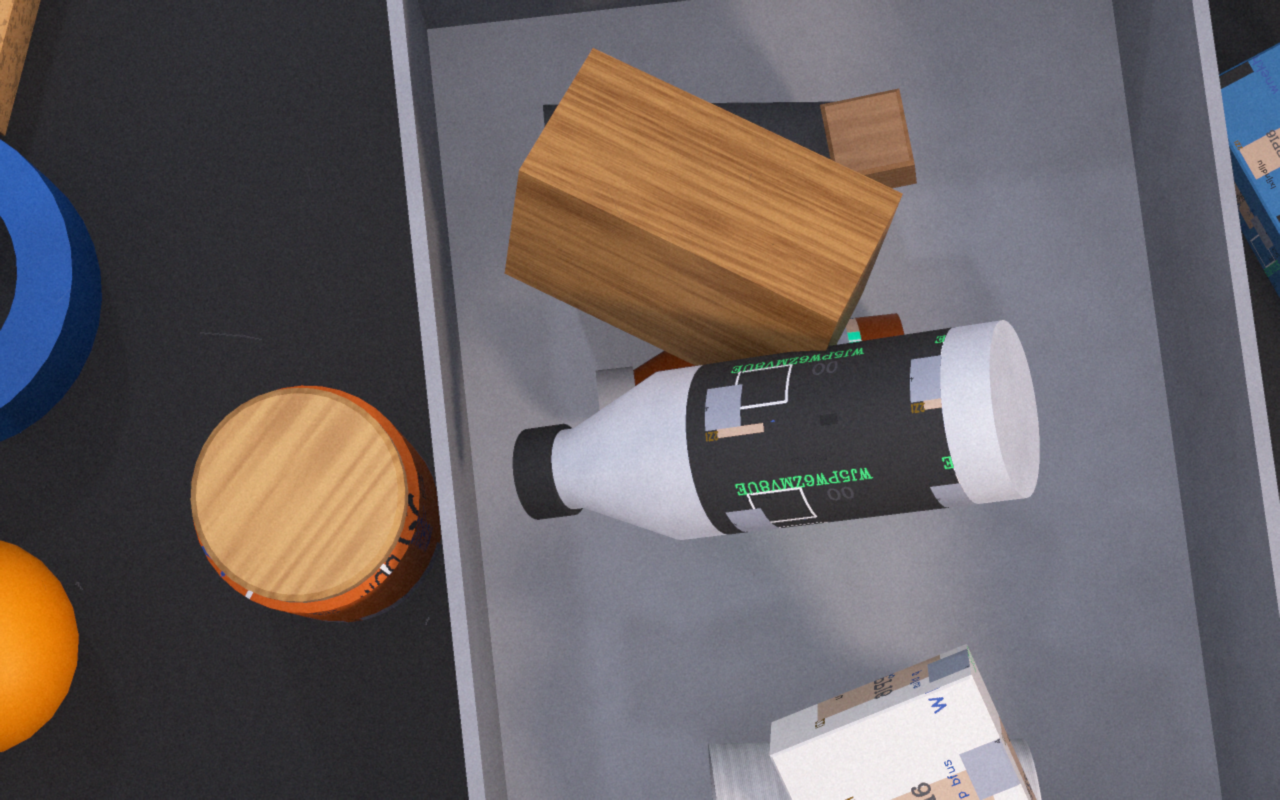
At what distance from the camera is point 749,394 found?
778mm

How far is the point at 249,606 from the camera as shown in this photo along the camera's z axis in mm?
908

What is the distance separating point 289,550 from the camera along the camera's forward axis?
78.6cm

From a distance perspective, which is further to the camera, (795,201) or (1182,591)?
(1182,591)

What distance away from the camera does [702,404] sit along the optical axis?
783 millimetres

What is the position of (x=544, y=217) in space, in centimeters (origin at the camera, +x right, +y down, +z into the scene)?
(-3.0, -5.7, 79.3)

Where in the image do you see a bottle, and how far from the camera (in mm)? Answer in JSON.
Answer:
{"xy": [799, 438], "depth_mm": 767}

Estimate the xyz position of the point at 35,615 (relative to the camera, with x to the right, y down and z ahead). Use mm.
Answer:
(-202, 72, 851)

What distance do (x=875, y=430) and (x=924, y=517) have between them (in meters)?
0.157

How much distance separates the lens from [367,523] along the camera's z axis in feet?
2.583

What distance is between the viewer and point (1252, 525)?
0.808 metres

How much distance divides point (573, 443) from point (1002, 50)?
0.784 feet

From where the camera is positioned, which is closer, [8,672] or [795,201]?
[795,201]

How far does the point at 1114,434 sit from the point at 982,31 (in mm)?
155

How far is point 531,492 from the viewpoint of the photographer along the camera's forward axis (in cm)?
81.6

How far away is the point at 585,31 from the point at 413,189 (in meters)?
0.152

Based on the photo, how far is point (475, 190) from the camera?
3.027 feet
